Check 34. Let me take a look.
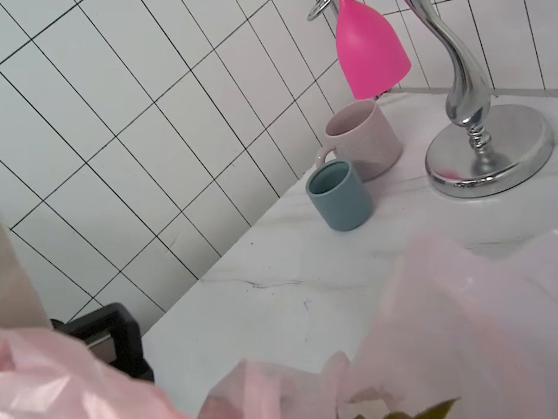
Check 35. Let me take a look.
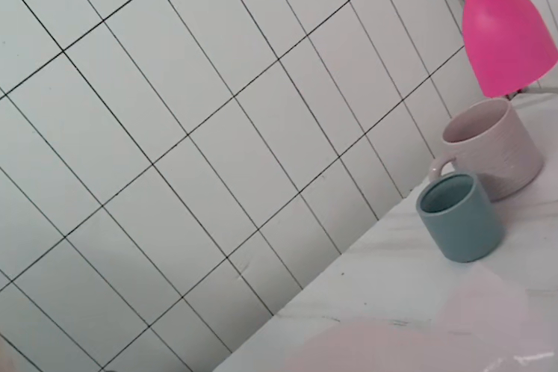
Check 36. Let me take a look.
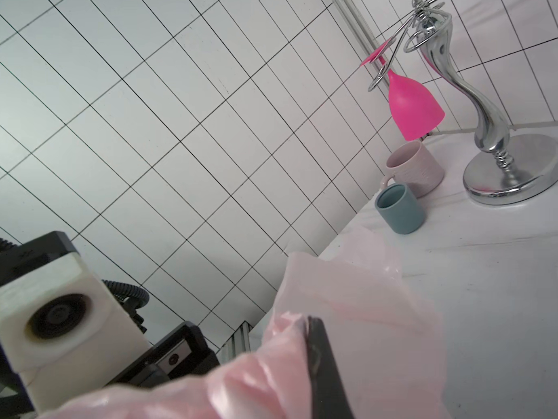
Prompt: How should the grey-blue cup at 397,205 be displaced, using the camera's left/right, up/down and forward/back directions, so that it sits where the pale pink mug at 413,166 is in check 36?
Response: right 2.1in, then up 2.8in, then forward 2.2in

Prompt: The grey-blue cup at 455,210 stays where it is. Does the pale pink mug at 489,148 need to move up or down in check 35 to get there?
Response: down

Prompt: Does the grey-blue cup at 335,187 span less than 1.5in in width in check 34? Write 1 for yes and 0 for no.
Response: 0

